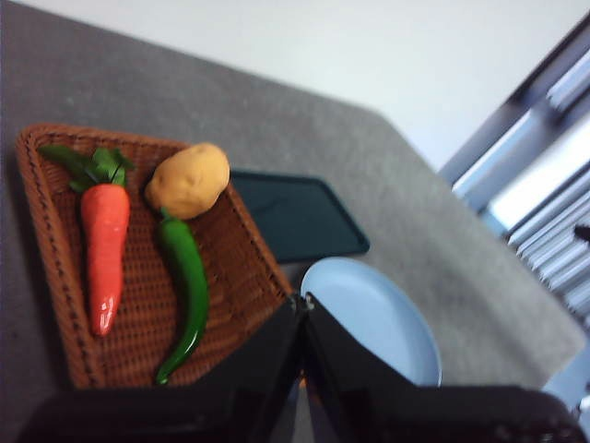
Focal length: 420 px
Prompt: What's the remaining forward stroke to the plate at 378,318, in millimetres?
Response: 361 mm.

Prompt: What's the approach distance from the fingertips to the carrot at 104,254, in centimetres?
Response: 20.6 cm.

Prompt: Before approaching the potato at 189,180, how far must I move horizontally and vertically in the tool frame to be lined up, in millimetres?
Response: Left by 113 mm / down by 36 mm.

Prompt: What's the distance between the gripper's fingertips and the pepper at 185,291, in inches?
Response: 10.6 in.

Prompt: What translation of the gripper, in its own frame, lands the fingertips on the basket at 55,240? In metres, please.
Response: Left by 0.177 m / down by 0.047 m / forward by 0.173 m.

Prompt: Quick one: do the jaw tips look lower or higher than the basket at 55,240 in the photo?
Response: Lower.

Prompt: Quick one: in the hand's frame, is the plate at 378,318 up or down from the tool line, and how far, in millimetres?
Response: Down by 237 mm.

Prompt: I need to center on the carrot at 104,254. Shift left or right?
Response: Left.

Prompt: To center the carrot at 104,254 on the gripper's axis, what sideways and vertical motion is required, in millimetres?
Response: Left by 161 mm / down by 73 mm.

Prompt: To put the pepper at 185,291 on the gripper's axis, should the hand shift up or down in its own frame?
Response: Down.

